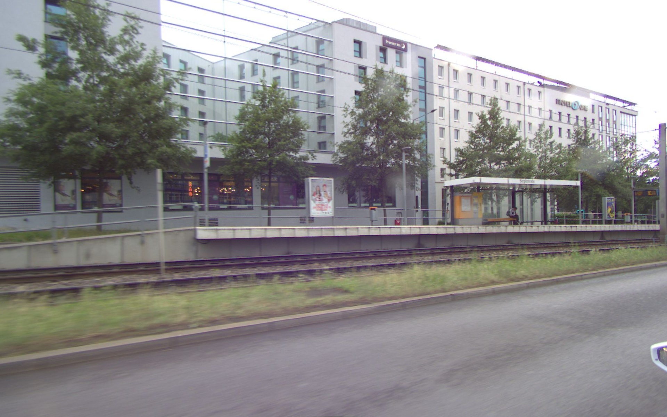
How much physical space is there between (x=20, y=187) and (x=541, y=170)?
5206 cm

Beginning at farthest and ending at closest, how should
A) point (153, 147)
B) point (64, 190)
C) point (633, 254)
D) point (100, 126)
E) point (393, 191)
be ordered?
1. point (393, 191)
2. point (64, 190)
3. point (153, 147)
4. point (100, 126)
5. point (633, 254)

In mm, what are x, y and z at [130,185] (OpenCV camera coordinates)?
(-18209, -2192, 30253)

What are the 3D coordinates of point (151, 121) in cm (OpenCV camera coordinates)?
(-1253, -589, 2328)

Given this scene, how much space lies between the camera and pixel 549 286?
7.16 m

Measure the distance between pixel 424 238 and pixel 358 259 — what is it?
273 inches

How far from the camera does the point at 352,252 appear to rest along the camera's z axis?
1430 cm

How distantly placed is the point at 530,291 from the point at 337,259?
21.9ft

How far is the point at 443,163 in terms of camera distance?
46754mm

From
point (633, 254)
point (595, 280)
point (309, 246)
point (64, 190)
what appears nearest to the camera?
point (595, 280)

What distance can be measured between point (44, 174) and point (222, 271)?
21.3m

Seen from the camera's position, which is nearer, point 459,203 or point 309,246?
point 309,246

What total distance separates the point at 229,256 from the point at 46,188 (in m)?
25.1

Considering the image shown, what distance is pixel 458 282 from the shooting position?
21.6ft

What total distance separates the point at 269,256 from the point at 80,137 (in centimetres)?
1461

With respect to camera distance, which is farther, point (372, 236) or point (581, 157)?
point (581, 157)

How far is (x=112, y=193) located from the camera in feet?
97.6

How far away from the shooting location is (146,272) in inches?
359

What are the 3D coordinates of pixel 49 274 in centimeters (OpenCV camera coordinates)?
(-703, 148, 838)

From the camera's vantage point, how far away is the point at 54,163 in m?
21.0

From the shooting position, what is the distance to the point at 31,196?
2707 cm

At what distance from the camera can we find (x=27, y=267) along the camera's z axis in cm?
933

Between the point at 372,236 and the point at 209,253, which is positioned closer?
the point at 209,253
